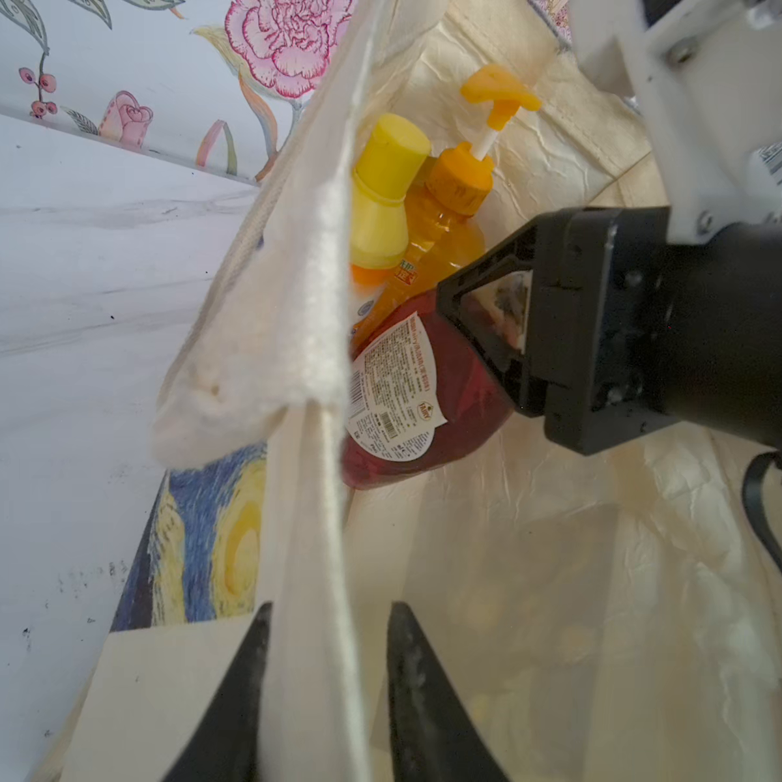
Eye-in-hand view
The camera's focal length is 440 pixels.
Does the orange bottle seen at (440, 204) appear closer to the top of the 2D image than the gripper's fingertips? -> Yes.
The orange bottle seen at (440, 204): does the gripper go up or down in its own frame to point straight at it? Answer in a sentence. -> To aim directly at the orange bottle seen at (440, 204), the end effector must shift, in its own frame, up.
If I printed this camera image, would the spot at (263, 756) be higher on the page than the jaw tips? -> No.
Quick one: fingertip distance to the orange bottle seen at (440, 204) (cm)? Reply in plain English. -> Straight-line range from the fingertips to the orange bottle seen at (440, 204): 21.4 cm.
